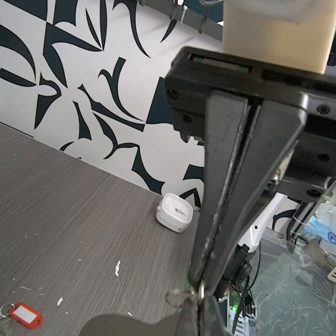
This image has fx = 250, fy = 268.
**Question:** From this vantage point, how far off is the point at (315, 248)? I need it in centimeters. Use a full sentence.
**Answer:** In camera coordinates, the point at (315, 248) has a depth of 72.8 cm.

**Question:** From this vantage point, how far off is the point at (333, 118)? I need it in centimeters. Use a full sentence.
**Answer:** In camera coordinates, the point at (333, 118) has a depth of 11.3 cm.

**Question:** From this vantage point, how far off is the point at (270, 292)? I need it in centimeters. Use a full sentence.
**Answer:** In camera coordinates, the point at (270, 292) has a depth of 56.6 cm.

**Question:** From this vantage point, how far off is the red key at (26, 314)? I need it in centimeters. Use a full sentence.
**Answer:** In camera coordinates, the red key at (26, 314) has a depth of 39.4 cm.

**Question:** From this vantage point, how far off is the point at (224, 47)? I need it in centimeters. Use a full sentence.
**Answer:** In camera coordinates, the point at (224, 47) has a depth of 12.4 cm.

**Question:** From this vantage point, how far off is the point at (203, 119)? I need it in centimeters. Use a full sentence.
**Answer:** In camera coordinates, the point at (203, 119) has a depth of 14.0 cm.

